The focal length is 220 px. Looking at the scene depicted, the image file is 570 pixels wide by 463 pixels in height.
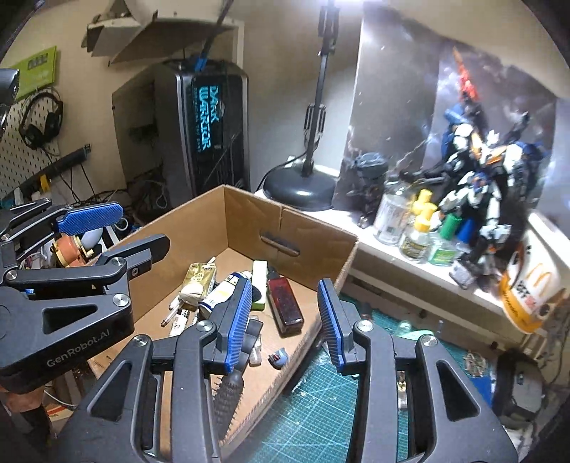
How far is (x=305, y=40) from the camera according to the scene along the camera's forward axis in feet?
1.169

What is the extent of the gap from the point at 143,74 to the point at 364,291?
66.0 centimetres

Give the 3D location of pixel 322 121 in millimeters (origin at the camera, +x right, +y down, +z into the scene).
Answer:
(69, -187, 347)

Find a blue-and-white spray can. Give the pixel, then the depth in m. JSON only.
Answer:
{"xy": [219, 294], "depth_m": 0.331}

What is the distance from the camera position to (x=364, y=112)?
0.290 meters

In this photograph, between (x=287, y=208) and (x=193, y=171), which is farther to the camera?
(x=193, y=171)

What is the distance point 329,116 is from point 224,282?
39.3cm

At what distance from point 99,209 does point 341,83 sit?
18.08 inches

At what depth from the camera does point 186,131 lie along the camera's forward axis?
1.122 ft

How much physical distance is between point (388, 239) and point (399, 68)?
28.4cm

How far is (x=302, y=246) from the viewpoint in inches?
14.55

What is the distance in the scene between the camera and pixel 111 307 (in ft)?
0.202

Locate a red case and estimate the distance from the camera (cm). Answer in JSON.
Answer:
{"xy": [285, 303], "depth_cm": 34.0}

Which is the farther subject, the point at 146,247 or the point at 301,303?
the point at 301,303

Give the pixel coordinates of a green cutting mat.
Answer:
(321, 420)

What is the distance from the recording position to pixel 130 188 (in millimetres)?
675

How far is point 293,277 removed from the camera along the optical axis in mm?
418

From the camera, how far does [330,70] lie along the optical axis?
14.33 inches

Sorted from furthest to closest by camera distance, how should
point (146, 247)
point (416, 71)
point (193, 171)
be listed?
point (193, 171) > point (416, 71) > point (146, 247)

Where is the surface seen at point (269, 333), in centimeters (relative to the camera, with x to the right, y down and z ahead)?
(-2.3, 16.7, 32.5)

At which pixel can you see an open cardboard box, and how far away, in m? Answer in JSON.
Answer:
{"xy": [306, 228], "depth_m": 0.346}
